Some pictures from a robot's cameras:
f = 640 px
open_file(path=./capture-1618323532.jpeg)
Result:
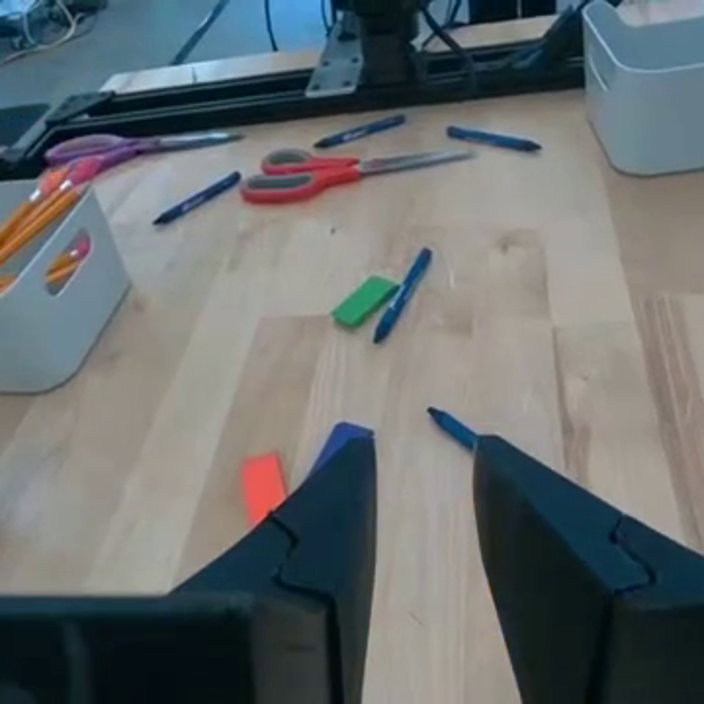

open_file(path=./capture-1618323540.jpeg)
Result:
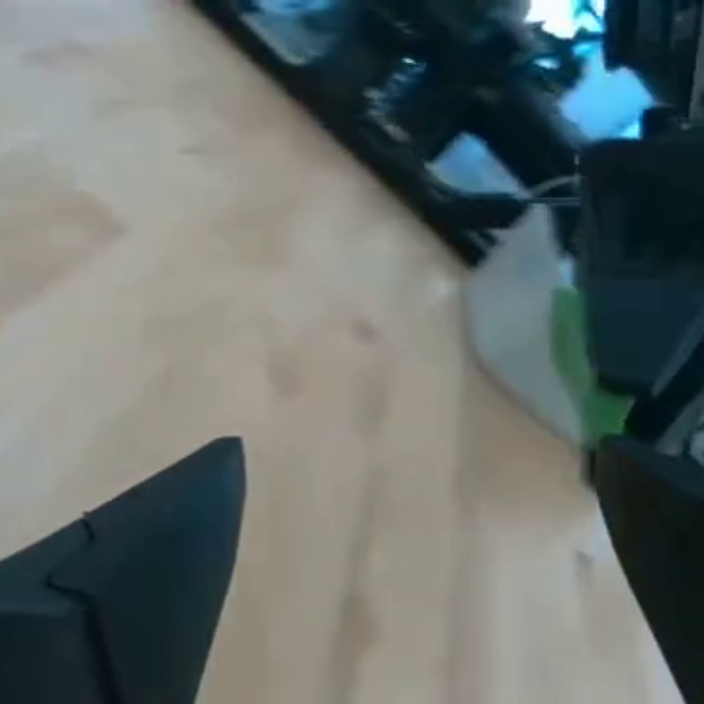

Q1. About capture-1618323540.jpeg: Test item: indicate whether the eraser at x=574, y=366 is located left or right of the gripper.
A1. right

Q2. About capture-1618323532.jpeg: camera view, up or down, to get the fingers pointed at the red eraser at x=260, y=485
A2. down

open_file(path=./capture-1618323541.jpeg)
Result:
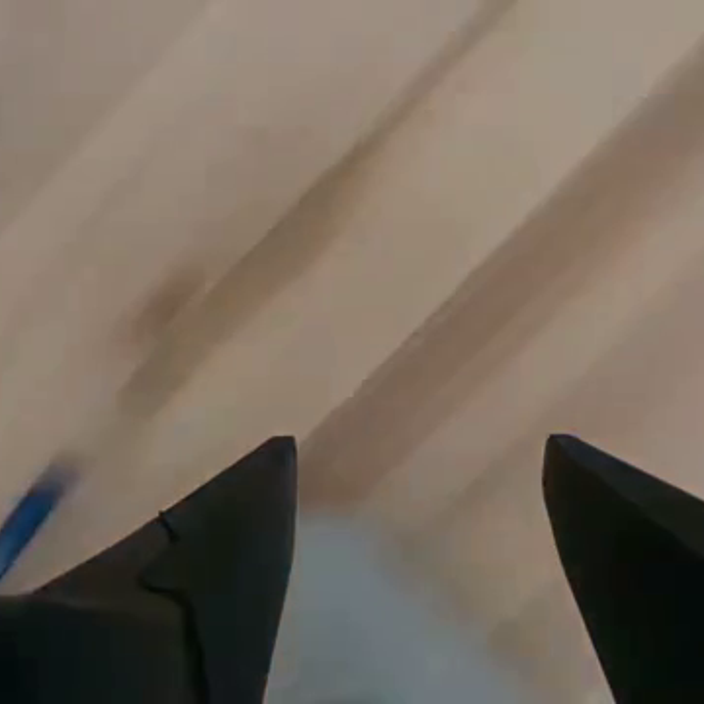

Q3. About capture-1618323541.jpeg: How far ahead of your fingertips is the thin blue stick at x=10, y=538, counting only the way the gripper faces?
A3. 4.7 cm

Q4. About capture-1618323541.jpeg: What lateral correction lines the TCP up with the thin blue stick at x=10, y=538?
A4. 10.7 cm to the left

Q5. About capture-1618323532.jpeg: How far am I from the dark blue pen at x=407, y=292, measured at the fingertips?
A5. 31.2 cm

